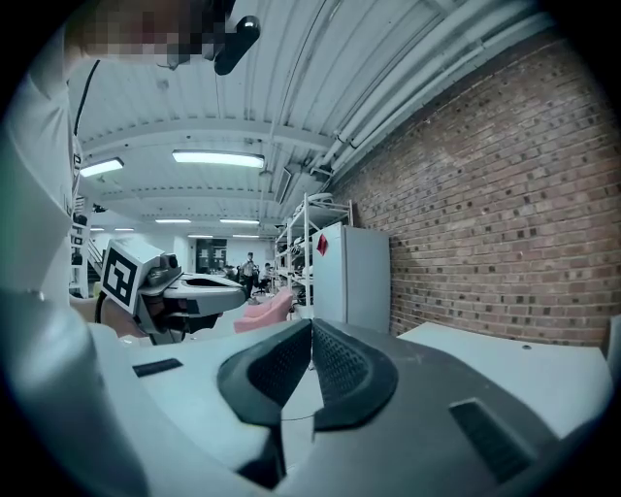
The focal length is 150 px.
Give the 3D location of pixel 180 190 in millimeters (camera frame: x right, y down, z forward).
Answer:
(-3005, -1285, 2563)

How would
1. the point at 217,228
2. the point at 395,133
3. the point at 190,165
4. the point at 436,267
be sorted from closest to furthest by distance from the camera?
the point at 436,267, the point at 395,133, the point at 190,165, the point at 217,228

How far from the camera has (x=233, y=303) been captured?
172mm

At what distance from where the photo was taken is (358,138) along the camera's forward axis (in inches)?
51.34

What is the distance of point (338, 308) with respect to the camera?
1.03m

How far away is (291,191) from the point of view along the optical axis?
9.053 ft

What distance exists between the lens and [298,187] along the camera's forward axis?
2.54 m

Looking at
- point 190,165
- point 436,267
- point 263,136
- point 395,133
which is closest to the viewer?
point 436,267

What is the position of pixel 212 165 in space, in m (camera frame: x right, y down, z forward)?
(-1.778, -1.444, 2.103)

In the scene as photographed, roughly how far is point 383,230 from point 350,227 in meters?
0.53

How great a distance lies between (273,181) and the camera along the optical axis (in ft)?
9.27

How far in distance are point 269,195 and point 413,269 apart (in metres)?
3.21

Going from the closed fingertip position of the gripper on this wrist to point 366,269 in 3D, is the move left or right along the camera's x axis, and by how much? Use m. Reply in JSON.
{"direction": "right", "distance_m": 0.430}

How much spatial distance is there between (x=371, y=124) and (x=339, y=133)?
354 mm

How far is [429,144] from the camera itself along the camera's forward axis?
84.4 centimetres

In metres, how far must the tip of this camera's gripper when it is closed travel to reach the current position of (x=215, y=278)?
0.18

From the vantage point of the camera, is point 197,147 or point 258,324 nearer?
point 258,324

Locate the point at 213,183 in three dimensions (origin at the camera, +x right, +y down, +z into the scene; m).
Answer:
(-2.122, -1.358, 2.672)

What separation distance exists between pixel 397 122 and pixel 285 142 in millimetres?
1282

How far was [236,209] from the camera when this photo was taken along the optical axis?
409.0cm

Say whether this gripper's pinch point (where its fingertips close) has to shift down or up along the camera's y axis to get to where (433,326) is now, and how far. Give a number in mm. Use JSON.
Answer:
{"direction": "down", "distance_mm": 519}

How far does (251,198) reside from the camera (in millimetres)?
3142

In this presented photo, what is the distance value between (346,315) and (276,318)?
0.88 metres

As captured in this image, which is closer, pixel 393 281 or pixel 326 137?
pixel 393 281

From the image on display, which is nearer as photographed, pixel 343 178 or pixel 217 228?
pixel 343 178

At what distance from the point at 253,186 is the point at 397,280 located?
318.7 cm

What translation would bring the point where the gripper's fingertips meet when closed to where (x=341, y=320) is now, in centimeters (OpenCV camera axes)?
(21.5, 48.3, 87.8)
